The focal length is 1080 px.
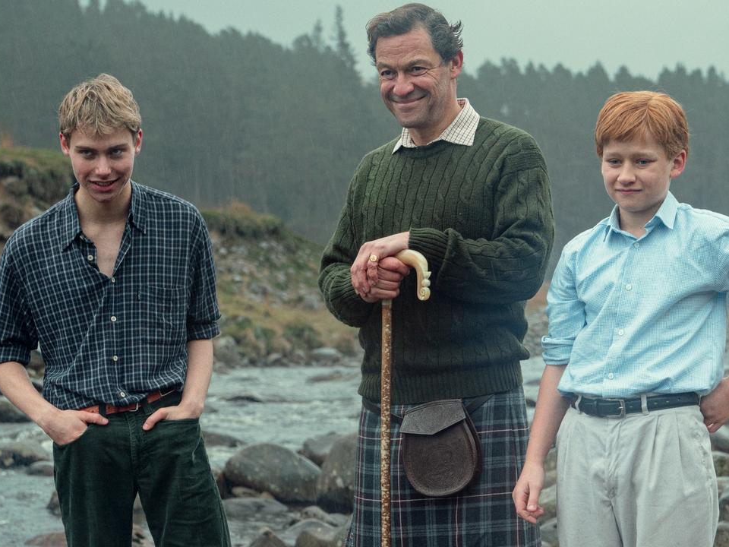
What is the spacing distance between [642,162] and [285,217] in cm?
4637

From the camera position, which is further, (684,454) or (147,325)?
(147,325)

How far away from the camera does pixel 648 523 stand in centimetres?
237

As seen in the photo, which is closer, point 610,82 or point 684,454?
point 684,454

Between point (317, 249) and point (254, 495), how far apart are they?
78.1 ft

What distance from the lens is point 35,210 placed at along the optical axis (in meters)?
21.1

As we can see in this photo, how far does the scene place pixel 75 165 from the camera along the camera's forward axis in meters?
2.88

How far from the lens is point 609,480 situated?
8.01 feet

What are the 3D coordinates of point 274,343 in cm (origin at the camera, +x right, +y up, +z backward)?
(-174, -134, -2086)

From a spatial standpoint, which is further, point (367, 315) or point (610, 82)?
point (610, 82)

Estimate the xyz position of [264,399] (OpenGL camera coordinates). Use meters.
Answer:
(-1.28, -1.62, -13.92)

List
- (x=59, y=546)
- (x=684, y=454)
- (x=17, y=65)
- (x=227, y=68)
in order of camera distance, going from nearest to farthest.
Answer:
(x=684, y=454) < (x=59, y=546) < (x=17, y=65) < (x=227, y=68)

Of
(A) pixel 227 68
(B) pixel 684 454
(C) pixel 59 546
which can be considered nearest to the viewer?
(B) pixel 684 454

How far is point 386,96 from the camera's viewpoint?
9.89ft

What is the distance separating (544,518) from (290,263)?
23.0 m

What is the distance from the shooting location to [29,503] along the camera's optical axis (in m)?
7.56

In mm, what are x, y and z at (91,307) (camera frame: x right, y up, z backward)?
(-736, -91, -2927)

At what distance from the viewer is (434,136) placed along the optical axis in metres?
3.13

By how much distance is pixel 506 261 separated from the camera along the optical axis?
9.35ft

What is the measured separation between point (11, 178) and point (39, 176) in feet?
2.08

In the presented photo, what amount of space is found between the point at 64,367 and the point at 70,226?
38cm

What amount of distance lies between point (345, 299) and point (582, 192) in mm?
60336

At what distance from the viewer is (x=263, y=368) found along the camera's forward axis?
1919 cm
